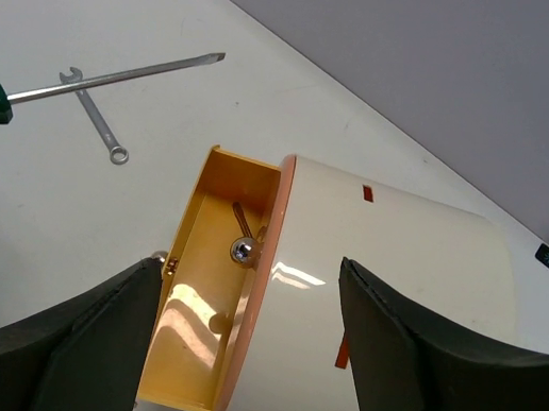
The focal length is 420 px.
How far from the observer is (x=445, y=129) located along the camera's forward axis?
2.050 feet

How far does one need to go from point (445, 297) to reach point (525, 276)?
40.3cm

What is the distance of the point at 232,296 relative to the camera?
0.38 m

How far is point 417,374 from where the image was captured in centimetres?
7.5

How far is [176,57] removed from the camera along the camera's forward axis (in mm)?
671

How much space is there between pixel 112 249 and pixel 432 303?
0.38m

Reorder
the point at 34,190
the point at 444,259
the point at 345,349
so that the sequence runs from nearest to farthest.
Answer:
the point at 345,349 < the point at 444,259 < the point at 34,190

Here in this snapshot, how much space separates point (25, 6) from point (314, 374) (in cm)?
73.5

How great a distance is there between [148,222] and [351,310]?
429 mm

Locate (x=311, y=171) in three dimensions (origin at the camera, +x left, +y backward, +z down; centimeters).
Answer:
(-2.6, -30.0, -2.4)

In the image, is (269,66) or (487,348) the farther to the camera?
(269,66)

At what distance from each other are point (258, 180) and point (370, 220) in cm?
14.3

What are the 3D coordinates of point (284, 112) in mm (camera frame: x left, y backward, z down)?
(-16, -653, -145)

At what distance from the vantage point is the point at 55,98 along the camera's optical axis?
0.59 metres

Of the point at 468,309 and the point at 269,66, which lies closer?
the point at 468,309

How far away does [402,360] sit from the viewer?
83 mm

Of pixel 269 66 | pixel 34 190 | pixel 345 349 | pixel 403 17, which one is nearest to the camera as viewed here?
pixel 345 349

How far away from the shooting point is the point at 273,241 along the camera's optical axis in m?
0.26

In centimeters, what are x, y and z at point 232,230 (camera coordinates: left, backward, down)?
(4.2, -41.4, 2.6)

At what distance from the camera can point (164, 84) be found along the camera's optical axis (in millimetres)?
638

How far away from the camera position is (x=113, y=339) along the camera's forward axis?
0.10 m

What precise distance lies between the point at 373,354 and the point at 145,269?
7.4cm

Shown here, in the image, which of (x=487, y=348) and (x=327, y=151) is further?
(x=327, y=151)
